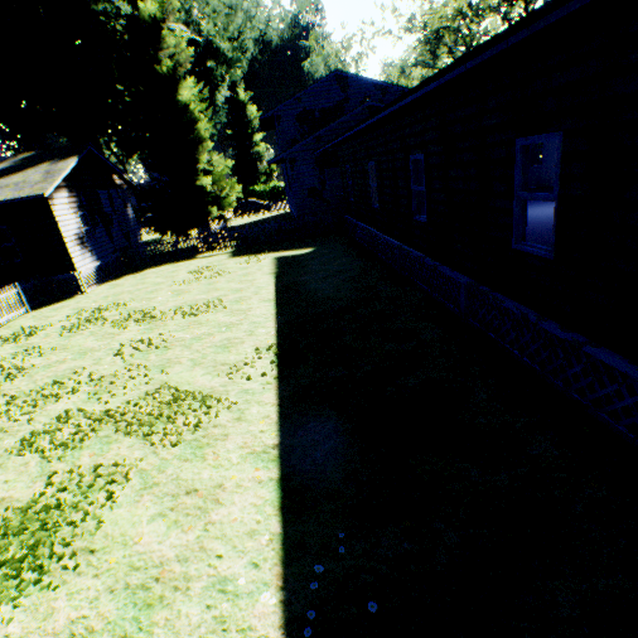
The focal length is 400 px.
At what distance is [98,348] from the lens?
11431mm

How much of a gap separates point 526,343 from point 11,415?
34.0ft

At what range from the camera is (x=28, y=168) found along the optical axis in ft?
64.3

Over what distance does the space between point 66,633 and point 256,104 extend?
82.6m

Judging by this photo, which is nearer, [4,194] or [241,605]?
[241,605]

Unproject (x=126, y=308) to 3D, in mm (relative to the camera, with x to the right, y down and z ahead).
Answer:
(-7269, -368, 15390)

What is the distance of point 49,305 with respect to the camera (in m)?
18.1

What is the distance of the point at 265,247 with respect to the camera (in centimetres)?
2379

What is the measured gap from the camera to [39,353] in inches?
467

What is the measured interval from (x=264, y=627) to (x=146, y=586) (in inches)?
55.3

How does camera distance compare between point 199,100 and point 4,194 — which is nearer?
point 4,194

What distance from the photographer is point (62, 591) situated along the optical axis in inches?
160

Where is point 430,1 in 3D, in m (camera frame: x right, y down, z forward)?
(16.96, -47.72, 64.70)

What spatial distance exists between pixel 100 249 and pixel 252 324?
48.6 ft

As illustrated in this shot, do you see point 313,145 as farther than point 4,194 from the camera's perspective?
Yes

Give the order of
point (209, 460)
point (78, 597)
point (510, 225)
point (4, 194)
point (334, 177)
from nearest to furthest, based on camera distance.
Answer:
point (78, 597) → point (209, 460) → point (510, 225) → point (4, 194) → point (334, 177)

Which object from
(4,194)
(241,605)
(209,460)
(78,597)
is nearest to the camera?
(241,605)

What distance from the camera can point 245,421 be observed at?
21.8 feet

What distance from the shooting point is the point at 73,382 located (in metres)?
9.38

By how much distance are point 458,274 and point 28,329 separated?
14870mm

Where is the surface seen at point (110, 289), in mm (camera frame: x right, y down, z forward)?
(-9934, -1363, 19447)

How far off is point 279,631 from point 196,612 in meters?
0.87

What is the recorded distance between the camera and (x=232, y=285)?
1611cm
